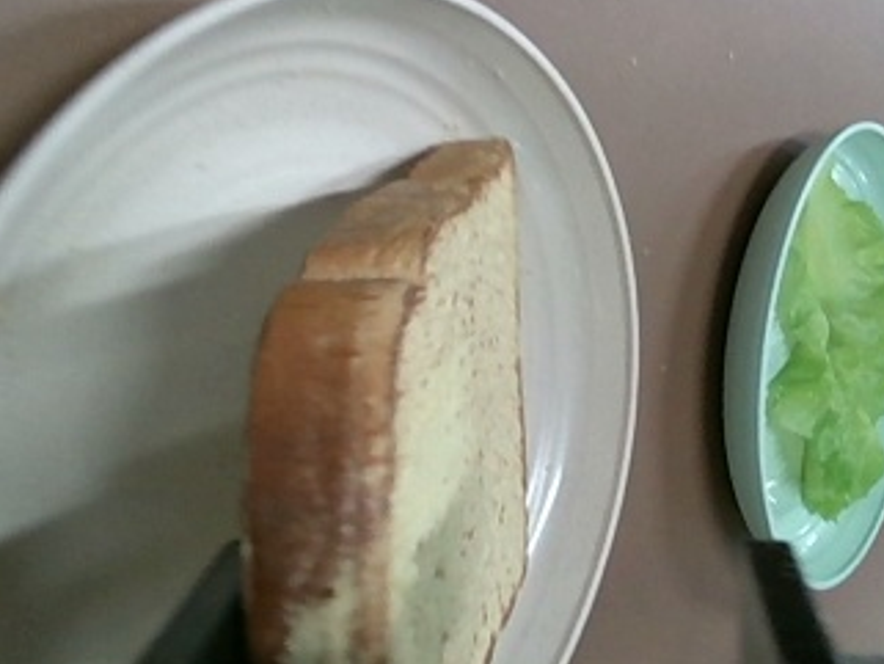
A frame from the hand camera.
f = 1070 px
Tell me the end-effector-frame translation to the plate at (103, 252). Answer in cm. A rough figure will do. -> left: 7 cm, up: 5 cm, forward: 3 cm
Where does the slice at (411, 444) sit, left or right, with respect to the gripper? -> left
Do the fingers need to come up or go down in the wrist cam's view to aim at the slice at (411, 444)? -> up
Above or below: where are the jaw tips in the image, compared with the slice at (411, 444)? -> below
